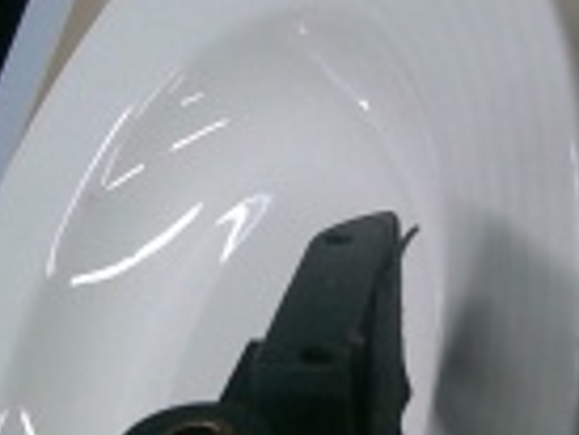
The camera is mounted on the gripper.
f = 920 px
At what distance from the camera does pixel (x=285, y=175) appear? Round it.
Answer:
Around 20 centimetres.
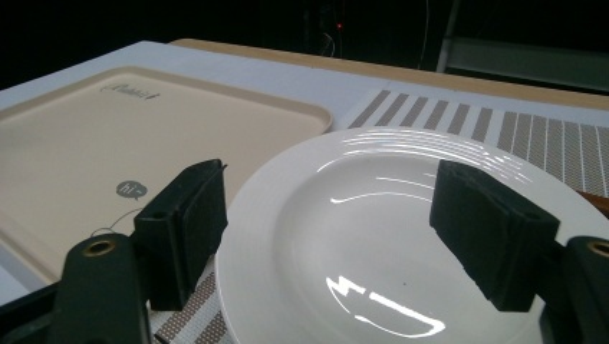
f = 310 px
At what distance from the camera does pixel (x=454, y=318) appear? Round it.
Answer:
Around 16 centimetres.
